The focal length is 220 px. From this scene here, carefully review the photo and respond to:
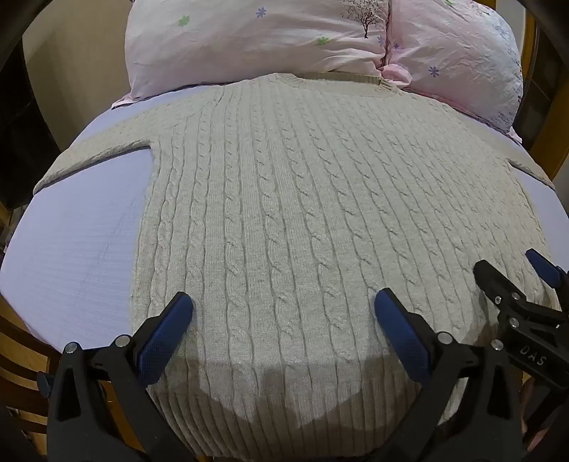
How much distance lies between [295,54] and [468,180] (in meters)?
0.32

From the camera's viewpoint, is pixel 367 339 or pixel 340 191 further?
pixel 340 191

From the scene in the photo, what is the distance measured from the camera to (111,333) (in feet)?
0.32

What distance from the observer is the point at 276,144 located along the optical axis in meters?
0.19

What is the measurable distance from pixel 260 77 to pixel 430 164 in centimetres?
29.2

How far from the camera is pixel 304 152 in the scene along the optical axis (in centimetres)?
18.5

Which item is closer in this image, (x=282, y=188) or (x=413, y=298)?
(x=413, y=298)

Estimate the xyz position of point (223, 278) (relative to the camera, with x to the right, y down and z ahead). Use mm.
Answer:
(-34, 24, 122)

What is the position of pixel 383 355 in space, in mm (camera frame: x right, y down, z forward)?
(53, 63, 95)

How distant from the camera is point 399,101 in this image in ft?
0.91

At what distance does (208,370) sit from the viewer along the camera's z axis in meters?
0.09

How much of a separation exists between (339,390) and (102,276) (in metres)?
0.17

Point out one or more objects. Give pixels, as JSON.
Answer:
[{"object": "lilac bed sheet", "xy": [78, 242]}, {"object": "cream cable-knit sweater", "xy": [285, 199]}]

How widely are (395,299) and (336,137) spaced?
166mm

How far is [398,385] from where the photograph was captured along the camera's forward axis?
0.275 ft

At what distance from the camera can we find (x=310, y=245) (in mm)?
133

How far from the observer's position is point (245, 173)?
0.17m
